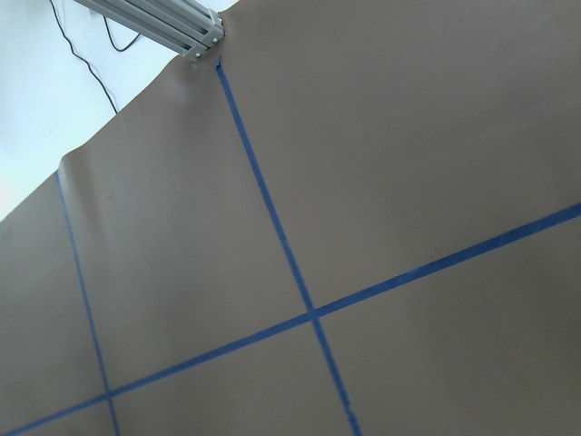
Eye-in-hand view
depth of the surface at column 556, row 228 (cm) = 35
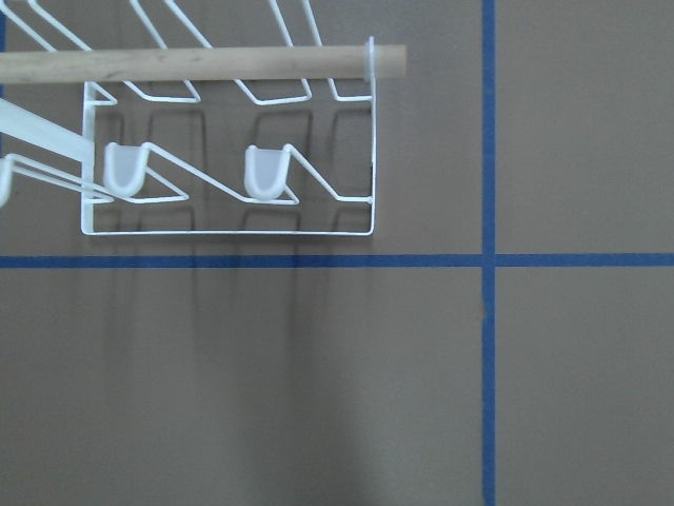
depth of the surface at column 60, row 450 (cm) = 39
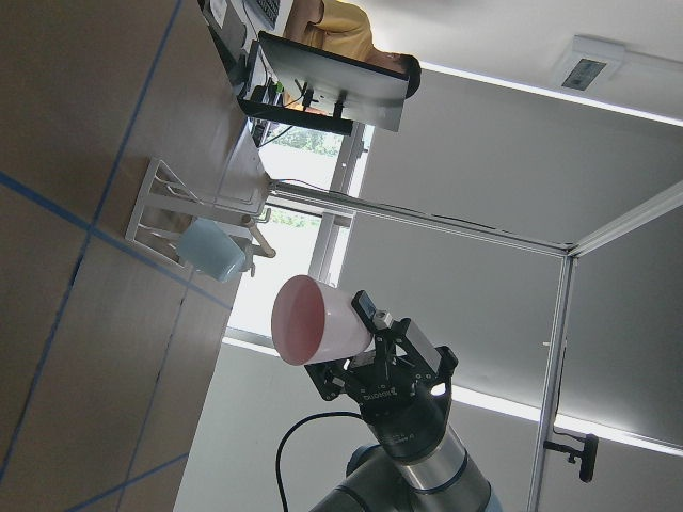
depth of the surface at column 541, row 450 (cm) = 130
